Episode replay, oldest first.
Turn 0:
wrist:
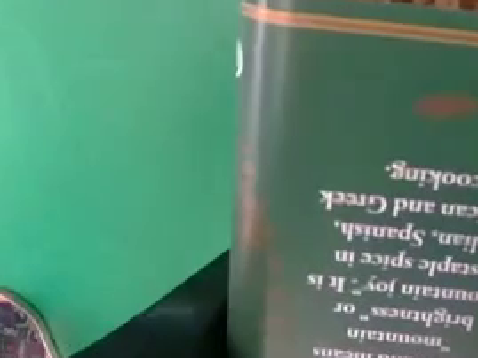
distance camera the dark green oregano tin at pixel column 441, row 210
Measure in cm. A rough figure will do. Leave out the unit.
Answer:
6
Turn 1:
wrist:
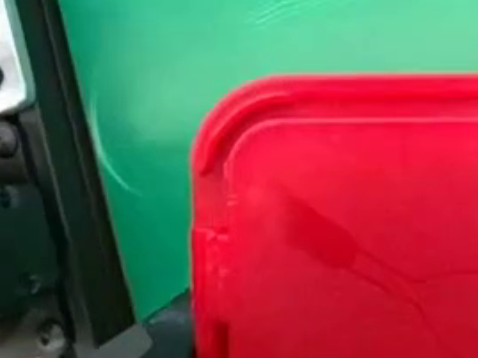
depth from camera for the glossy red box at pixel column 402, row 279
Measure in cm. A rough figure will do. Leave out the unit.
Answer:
6
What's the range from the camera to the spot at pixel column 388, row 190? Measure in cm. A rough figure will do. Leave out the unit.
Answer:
6
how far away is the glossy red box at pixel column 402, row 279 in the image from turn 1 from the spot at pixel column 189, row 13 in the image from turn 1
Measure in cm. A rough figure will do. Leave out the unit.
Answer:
13
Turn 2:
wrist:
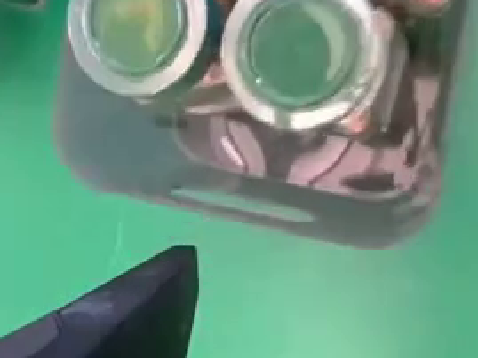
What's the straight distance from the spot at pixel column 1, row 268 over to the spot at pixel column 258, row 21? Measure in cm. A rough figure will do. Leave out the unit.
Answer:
24
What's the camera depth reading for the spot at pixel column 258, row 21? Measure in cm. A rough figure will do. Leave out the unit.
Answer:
15
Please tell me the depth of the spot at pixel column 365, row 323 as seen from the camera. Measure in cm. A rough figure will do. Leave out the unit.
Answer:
26
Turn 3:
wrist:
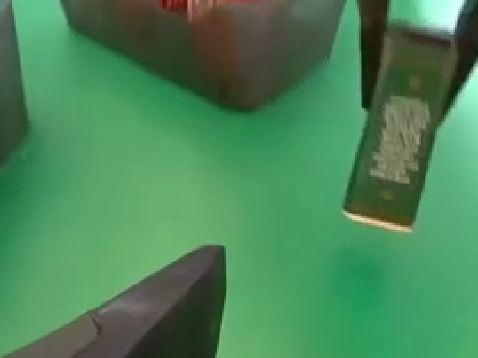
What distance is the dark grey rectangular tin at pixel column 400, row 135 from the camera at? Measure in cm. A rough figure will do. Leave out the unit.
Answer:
22
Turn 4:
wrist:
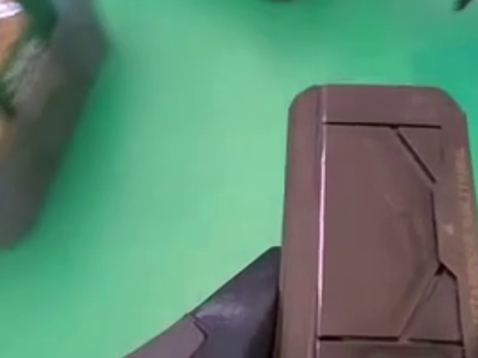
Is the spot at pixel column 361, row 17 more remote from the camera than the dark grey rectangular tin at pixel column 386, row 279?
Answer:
yep
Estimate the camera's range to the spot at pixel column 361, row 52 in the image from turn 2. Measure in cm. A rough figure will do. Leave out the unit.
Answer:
15
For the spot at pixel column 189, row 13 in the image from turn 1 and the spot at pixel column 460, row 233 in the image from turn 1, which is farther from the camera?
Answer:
spot at pixel column 189, row 13 in the image from turn 1
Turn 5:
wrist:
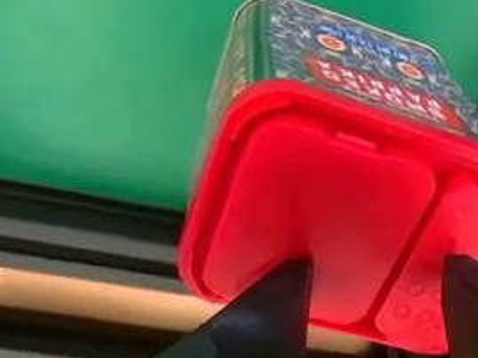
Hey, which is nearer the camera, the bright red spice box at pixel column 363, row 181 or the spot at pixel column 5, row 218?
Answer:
bright red spice box at pixel column 363, row 181
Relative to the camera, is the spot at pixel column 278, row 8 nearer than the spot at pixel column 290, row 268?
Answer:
nope
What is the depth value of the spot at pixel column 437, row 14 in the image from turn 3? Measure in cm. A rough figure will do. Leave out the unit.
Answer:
48
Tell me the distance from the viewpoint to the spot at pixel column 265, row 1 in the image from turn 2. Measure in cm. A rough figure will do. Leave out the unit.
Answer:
15
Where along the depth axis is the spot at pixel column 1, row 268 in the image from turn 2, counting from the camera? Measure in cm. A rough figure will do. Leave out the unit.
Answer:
33
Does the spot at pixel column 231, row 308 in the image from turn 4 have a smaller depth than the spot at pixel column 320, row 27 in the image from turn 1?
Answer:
yep
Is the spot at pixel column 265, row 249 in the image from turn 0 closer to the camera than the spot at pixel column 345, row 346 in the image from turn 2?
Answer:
yep
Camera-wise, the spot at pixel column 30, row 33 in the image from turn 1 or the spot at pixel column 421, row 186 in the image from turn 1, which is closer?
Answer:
spot at pixel column 421, row 186 in the image from turn 1
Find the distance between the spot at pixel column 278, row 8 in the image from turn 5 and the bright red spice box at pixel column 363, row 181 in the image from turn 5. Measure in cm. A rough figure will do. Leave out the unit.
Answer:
5
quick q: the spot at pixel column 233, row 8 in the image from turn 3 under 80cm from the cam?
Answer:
yep
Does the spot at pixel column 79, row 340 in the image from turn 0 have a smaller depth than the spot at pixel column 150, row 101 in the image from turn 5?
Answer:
yep
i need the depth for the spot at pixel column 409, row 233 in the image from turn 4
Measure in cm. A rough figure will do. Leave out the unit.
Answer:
9
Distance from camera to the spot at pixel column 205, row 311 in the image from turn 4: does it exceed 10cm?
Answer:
nope
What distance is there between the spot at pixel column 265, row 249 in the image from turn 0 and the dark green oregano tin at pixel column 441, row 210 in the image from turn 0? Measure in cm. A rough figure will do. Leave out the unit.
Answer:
2
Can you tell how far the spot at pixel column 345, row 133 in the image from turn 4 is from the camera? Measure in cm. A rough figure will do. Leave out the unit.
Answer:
10
